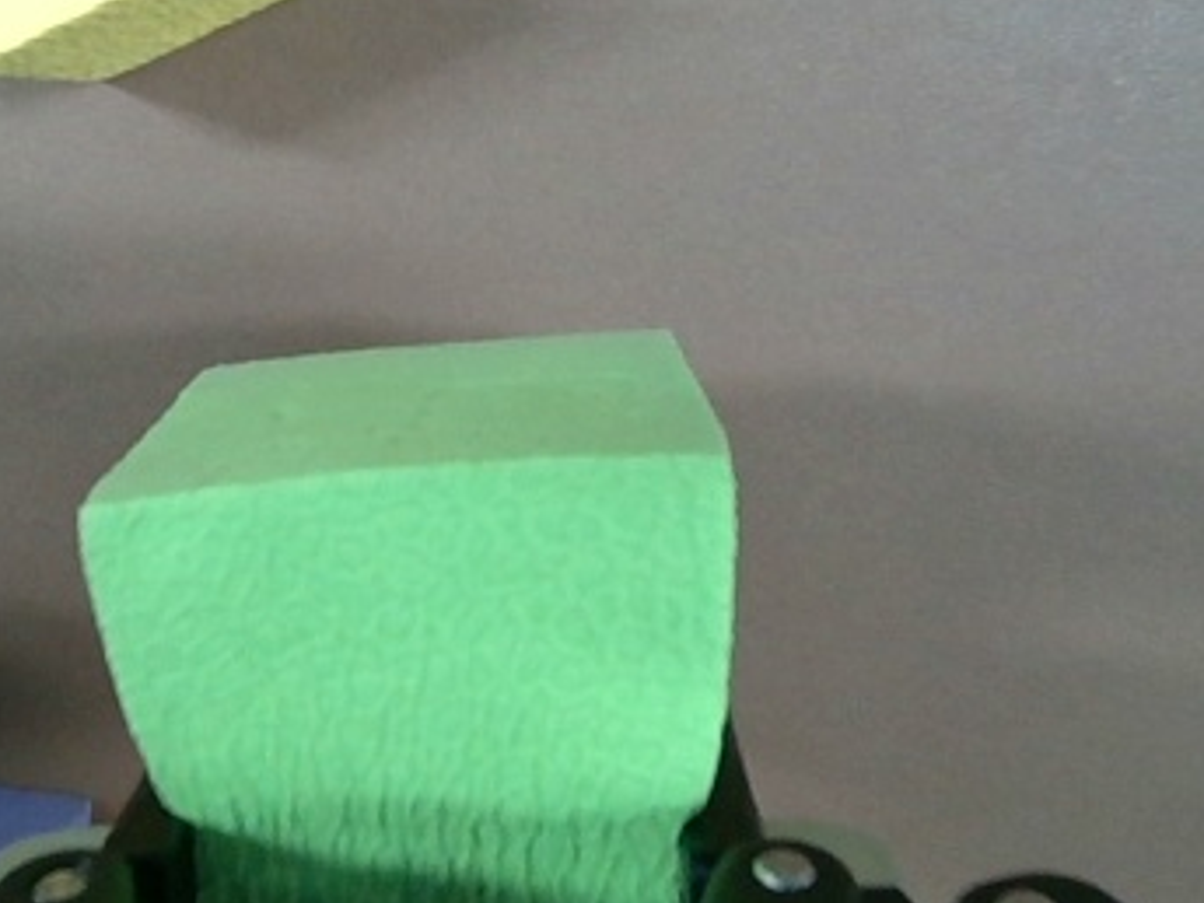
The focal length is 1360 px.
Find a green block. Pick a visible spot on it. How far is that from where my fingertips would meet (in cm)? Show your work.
Where the fingertips would meet: pixel (457, 746), depth: about 16.4 cm
Green block: pixel (411, 589), depth: about 12.1 cm
Ahead = object depth - fingertip depth = 12.1 - 16.4 = -4.3 cm
Right of the fingertips: about -0.1 cm
Down from the fingertips: about -3.0 cm
Distance = sqrt(ahead^2 + right^2 + down^2) = sqrt((-4.3)^2 + (-0.1)^2 + (-3.0)^2) = 5.2 cm
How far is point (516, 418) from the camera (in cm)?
13.4
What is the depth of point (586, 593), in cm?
12.1
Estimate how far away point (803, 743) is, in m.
0.26
